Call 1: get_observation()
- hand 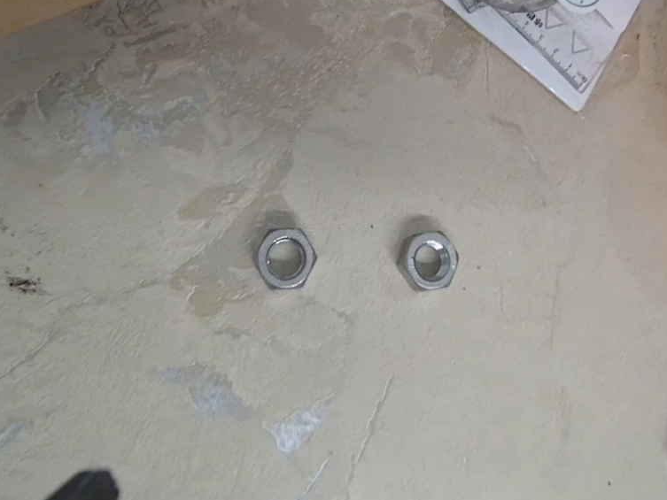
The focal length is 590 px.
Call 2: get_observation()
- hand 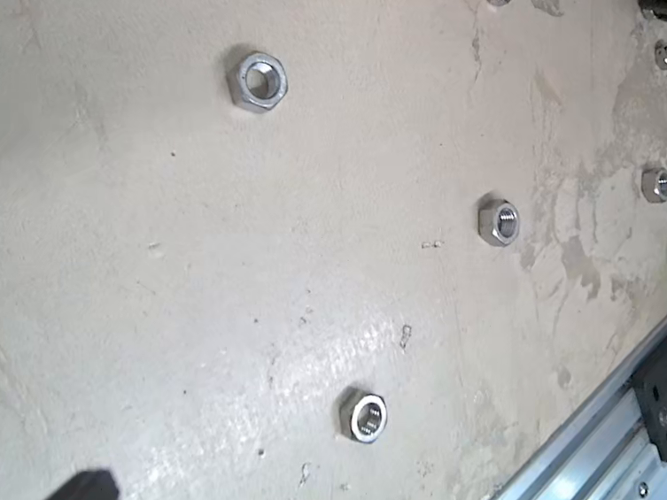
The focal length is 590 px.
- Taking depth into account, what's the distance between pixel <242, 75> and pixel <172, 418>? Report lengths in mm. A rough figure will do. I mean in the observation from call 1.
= 136
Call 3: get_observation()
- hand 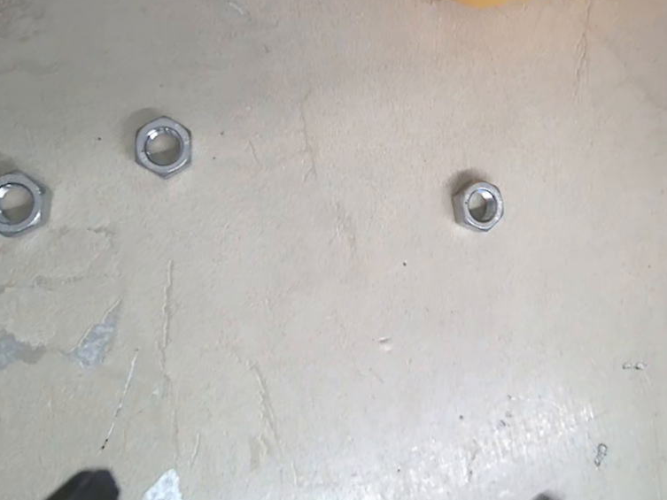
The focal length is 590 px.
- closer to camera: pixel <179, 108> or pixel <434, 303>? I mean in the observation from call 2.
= pixel <179, 108>
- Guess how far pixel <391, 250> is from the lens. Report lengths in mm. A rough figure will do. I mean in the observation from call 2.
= 319
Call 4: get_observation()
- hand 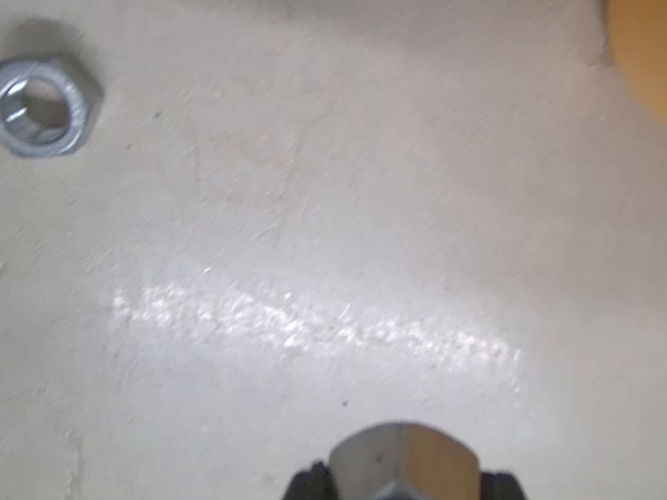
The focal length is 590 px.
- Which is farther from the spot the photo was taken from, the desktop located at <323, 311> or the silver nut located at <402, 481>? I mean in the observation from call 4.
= desktop
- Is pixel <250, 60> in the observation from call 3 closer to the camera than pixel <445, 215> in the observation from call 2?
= Yes
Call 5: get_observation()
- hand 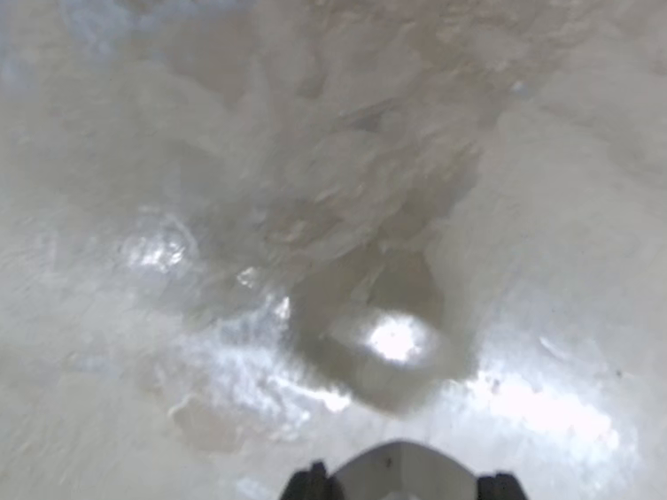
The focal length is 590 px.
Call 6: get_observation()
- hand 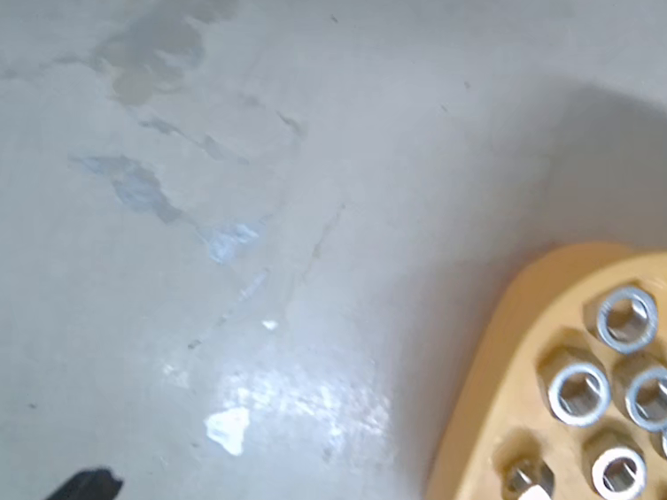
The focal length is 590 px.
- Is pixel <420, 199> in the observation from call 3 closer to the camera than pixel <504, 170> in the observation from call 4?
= No
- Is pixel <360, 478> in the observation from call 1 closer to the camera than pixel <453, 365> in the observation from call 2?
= Yes
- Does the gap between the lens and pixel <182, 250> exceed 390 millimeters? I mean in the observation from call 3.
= No
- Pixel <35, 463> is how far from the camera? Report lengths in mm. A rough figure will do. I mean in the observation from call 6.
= 250
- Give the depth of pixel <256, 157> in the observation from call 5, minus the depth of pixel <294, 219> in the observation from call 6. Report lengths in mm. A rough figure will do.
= -129
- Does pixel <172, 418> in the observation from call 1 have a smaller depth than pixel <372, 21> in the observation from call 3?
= Yes
